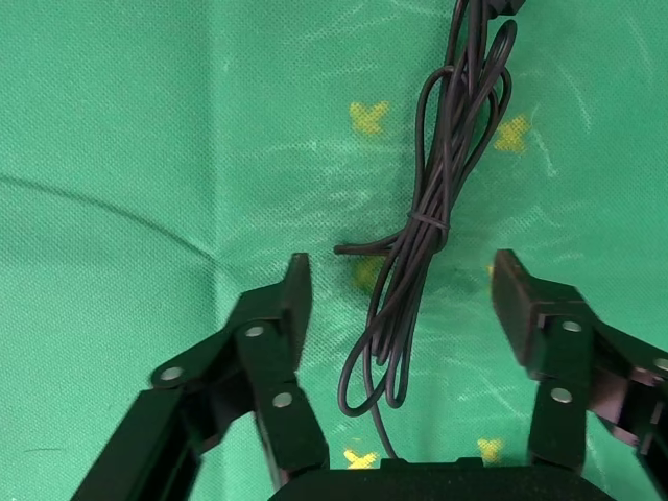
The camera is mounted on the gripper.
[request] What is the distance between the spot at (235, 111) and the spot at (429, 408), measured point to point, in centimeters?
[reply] About 14.3 cm apart.
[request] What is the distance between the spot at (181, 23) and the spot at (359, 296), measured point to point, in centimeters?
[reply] About 11.7 cm apart.
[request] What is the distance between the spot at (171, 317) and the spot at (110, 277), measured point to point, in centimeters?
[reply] About 2.7 cm apart.
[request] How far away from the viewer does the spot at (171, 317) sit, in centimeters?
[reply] Roughly 18.3 cm from the viewpoint.
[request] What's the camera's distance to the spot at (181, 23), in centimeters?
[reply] Somewhere near 16.1 cm.
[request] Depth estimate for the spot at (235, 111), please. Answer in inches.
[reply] Somewhere near 6.6 in.
